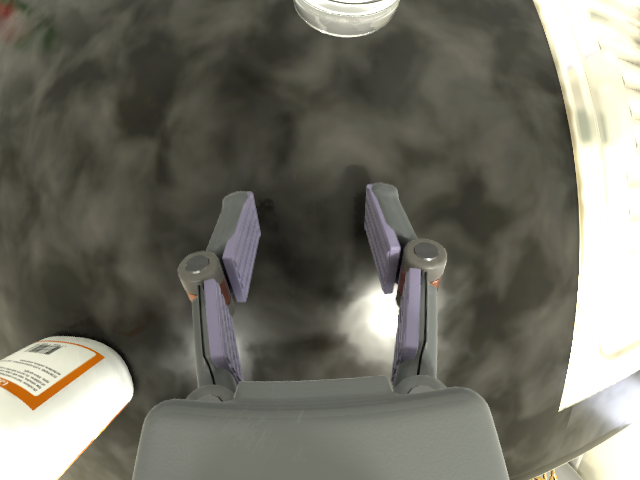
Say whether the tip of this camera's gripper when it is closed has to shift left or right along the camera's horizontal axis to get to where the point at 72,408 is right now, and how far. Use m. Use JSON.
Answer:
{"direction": "left", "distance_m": 0.126}

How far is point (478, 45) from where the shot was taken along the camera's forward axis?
15.9 cm

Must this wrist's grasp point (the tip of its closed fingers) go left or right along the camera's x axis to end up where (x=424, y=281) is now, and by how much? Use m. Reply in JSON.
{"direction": "right", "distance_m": 0.035}

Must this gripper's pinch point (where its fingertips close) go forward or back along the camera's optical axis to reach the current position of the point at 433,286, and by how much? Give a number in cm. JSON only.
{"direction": "back", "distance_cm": 3.6}

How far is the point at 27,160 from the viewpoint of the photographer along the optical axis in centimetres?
16.6

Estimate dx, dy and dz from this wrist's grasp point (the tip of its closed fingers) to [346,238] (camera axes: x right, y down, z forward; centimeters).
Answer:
(1.8, 0.5, 3.5)

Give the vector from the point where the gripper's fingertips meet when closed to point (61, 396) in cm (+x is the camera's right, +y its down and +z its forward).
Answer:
(-13.1, 8.8, -2.3)

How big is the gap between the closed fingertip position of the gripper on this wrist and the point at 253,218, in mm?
26

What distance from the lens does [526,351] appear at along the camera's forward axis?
0.584 feet

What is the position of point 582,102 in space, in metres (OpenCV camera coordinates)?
(0.186, -0.098, 0.158)

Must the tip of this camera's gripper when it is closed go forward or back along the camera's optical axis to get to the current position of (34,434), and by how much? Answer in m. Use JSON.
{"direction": "back", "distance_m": 0.052}

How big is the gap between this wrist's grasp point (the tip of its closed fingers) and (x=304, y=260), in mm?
40

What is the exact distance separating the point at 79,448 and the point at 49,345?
0.080 m

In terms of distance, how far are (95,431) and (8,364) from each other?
2.77 inches

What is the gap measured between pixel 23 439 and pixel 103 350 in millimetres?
92

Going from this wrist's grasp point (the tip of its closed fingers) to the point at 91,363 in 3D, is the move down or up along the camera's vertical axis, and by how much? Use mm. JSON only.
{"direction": "down", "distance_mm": 81}

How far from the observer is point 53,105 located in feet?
0.532

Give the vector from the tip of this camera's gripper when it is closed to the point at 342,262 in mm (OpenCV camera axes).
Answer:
(16, 18, 36)

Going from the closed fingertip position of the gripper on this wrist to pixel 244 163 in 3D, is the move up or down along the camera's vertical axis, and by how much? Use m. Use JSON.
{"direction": "up", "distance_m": 0.036}

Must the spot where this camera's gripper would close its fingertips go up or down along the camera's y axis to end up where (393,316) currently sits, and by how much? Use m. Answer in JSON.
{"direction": "down", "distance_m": 0.049}
